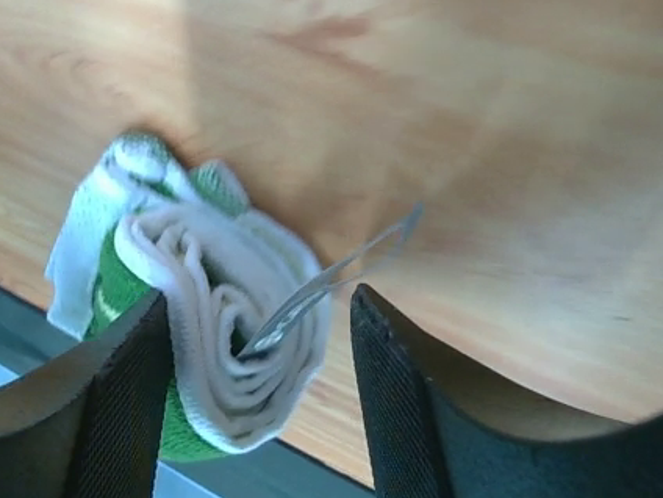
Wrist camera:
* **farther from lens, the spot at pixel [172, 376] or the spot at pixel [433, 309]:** the spot at pixel [433, 309]
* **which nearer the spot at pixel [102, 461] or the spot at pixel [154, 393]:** the spot at pixel [102, 461]
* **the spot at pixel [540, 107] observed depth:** 10.5 cm
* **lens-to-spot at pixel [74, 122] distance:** 17.0 cm
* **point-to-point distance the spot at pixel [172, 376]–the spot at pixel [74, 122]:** 8.4 cm
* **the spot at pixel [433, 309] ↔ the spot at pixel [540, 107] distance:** 6.6 cm
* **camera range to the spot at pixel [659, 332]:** 13.0 cm
